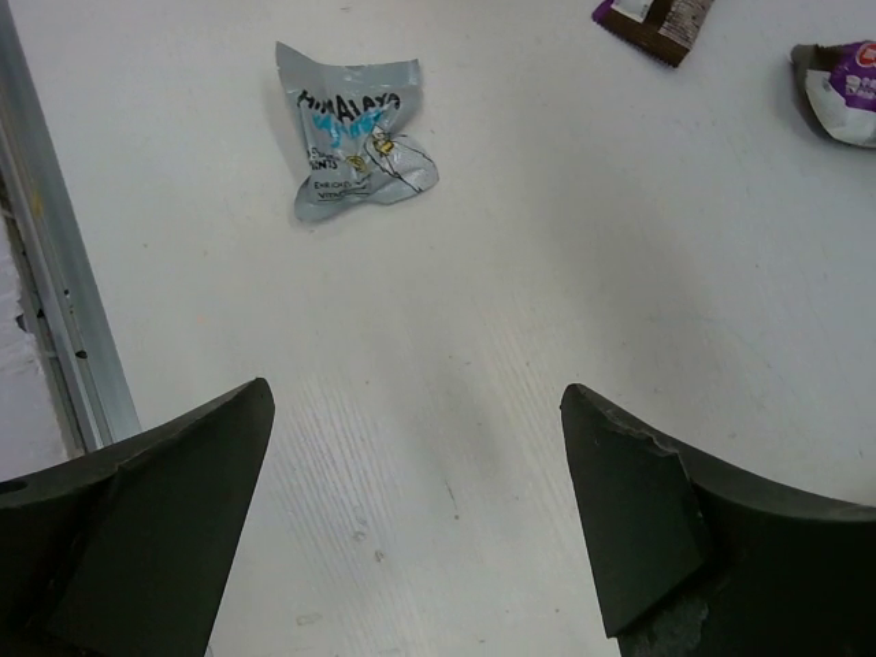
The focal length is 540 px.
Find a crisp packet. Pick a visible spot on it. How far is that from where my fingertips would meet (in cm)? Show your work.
Where the fingertips would meet: at (415, 396), depth ≈ 14.9 cm
Crisp packet: at (835, 75), depth ≈ 27.7 cm
Ahead = object depth − fingertip depth = 27.7 − 14.9 = 12.8 cm
Right of the fingertips ≈ 21.4 cm
Down from the fingertips ≈ -15.3 cm
Distance = √(ahead² + right² + down²) = √(12.8² + 21.4² + (-15.3)²) = 29.3 cm
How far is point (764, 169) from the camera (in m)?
0.309
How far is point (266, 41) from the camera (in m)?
0.334
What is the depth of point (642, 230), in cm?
30.9
